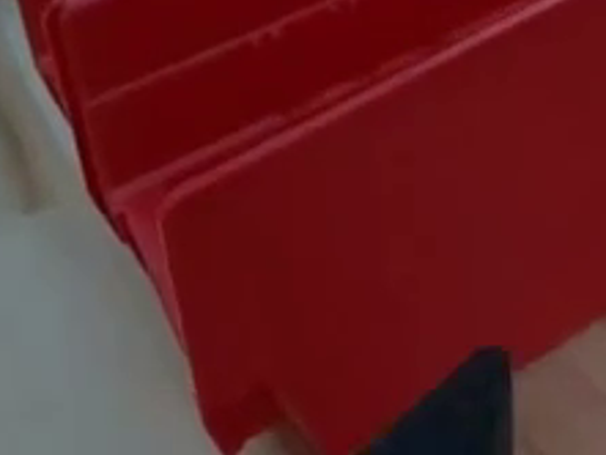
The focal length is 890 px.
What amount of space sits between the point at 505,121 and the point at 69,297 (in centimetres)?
18.8

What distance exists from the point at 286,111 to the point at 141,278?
82 mm

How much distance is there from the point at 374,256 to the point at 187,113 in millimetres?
95

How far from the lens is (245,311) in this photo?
0.18 metres

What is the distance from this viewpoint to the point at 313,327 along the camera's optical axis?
190mm

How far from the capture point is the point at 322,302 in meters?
0.19

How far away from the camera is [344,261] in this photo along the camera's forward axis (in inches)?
7.21

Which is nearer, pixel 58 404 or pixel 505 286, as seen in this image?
pixel 505 286

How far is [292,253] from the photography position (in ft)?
0.58

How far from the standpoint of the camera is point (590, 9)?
16.8cm

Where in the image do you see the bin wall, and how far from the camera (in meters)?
[585, 143], 0.190 meters

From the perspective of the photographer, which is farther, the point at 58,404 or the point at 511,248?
the point at 58,404

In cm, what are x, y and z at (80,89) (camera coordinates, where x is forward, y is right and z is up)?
(24.9, -5.5, 3.6)

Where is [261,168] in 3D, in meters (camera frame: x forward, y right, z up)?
(0.163, -0.006, 0.010)

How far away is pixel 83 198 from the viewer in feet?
1.19

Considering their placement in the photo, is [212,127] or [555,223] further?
[212,127]

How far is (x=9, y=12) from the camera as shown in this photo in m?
0.53

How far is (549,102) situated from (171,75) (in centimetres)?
11.3
